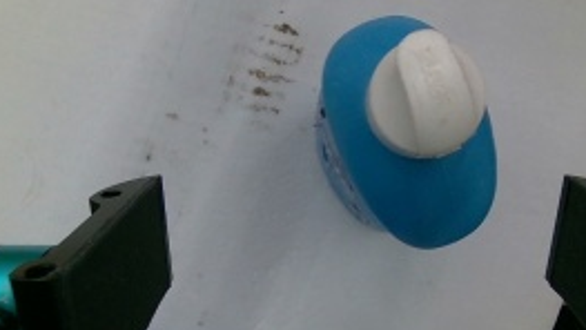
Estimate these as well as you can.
Q: 0.5 inches wide hole, the white cap pass or not
A: Nope.
Q: Distance of the blue bottle near (406, 152) relative to the white cap near (426, 85)? [inches]
A: 0.8
